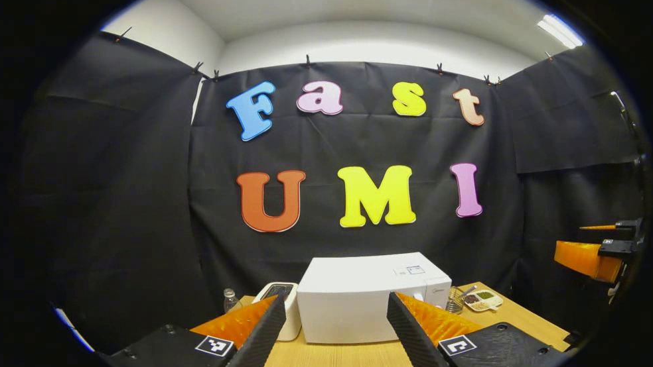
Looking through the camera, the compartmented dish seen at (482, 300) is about 49 centimeters away.
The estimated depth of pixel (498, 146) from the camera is 84 centimeters.
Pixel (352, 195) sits 89 centimeters from the camera.
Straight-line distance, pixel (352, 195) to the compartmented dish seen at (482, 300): 72 centimeters.
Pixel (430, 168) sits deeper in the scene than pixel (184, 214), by 14 centimeters.
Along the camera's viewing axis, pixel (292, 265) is 82 centimeters out.
